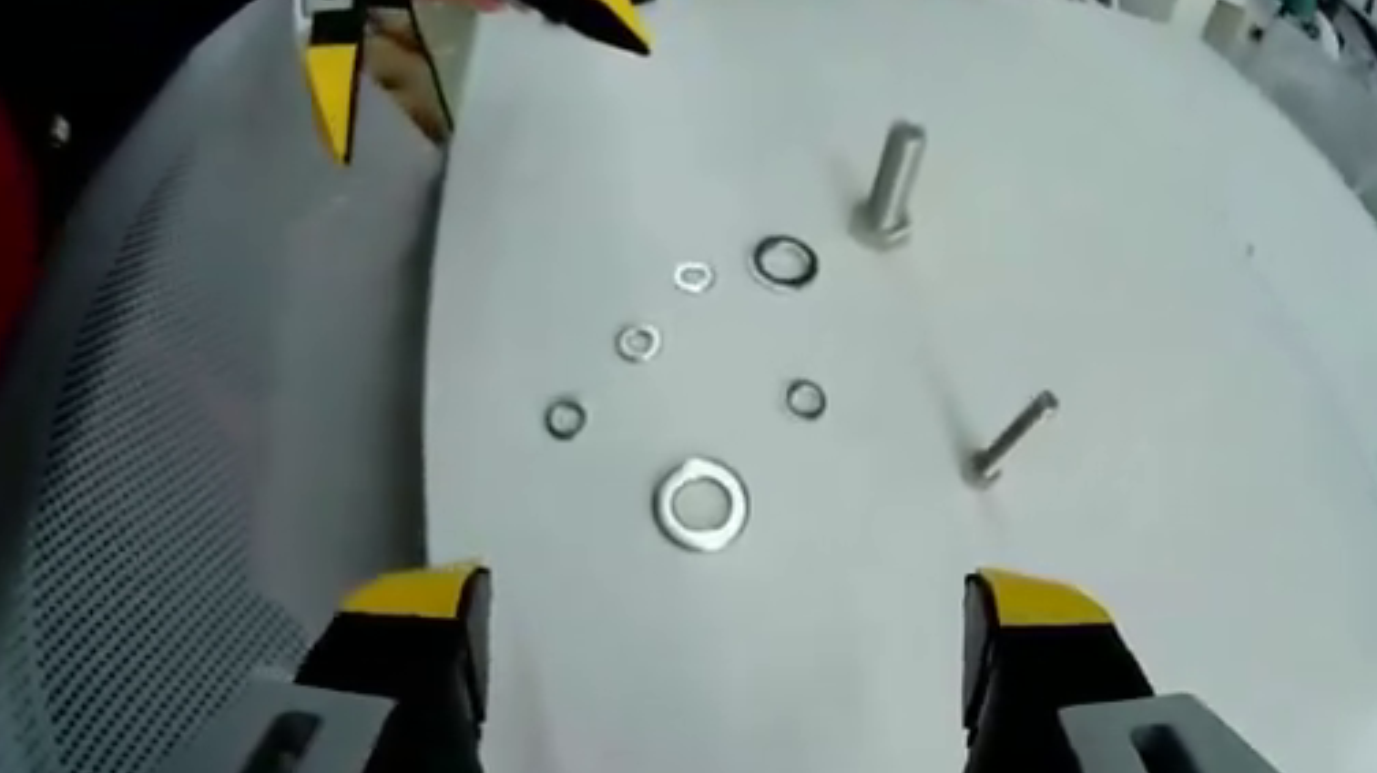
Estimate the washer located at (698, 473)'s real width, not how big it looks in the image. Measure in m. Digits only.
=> 0.034
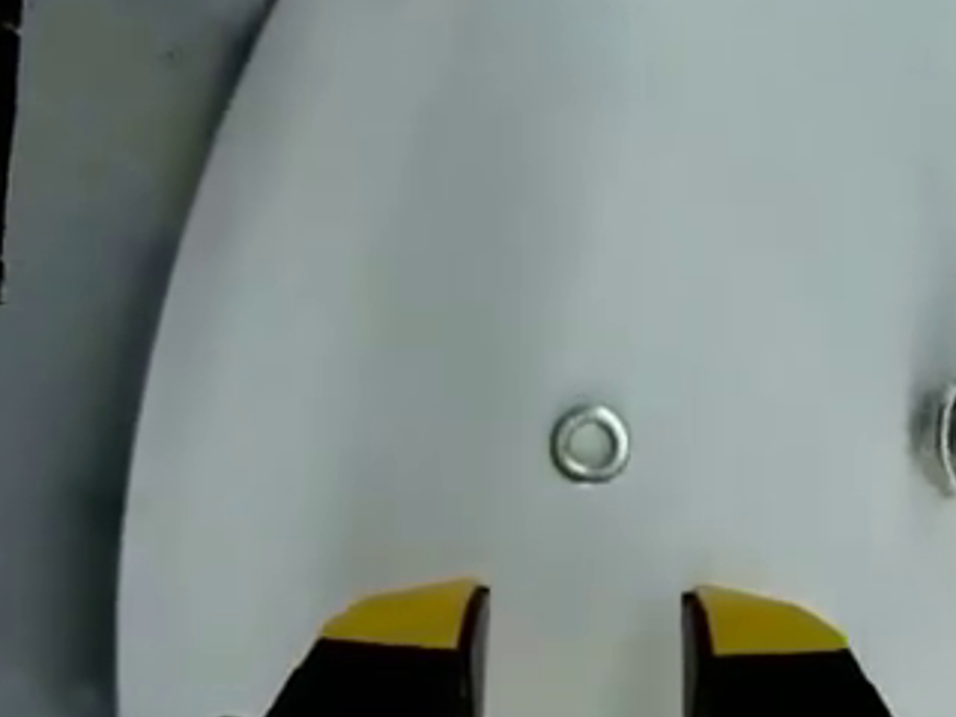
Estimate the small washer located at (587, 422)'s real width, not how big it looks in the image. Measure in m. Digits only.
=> 0.019
